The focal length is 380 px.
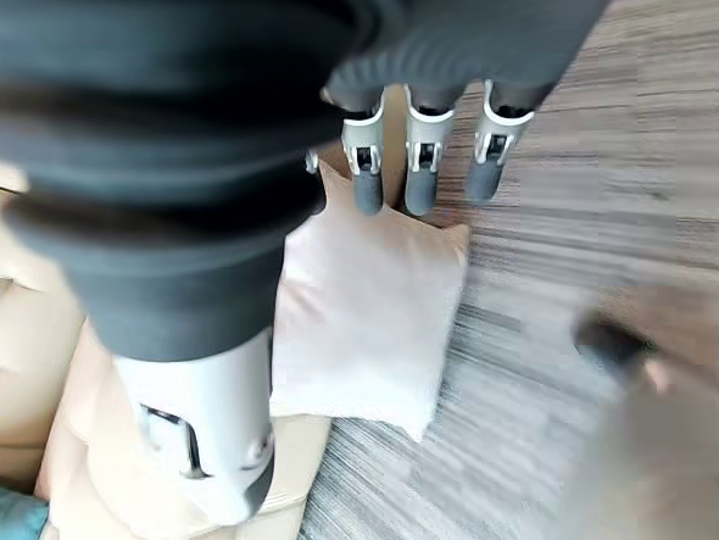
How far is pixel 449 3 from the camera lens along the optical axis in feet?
0.23

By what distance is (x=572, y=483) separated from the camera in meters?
0.54

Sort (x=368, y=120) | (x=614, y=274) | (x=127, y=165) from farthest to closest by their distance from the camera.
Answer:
1. (x=614, y=274)
2. (x=368, y=120)
3. (x=127, y=165)

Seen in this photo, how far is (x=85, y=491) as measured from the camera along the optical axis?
24.86 inches

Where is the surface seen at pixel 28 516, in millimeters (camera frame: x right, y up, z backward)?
(-669, -498, -727)

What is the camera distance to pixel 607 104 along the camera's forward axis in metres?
0.62

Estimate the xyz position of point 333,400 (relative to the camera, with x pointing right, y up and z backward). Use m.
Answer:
(-0.039, -0.196, -0.567)

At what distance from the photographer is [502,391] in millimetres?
625

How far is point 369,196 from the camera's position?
17.2 cm

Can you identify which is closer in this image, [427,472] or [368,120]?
[368,120]

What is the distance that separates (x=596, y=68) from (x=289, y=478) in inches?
36.35

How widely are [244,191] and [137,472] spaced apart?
0.71 metres

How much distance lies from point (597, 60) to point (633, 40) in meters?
0.05

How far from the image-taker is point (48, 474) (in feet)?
2.35

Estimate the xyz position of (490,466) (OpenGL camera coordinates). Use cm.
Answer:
(21.1, -31.7, -61.7)

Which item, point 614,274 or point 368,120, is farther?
point 614,274

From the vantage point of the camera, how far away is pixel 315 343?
0.53m

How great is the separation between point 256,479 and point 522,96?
124 millimetres

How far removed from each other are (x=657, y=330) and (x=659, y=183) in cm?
20.7

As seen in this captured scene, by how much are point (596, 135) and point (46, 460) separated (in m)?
1.16

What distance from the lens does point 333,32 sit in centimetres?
6.2

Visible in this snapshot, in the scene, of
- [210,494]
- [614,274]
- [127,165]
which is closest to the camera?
[127,165]
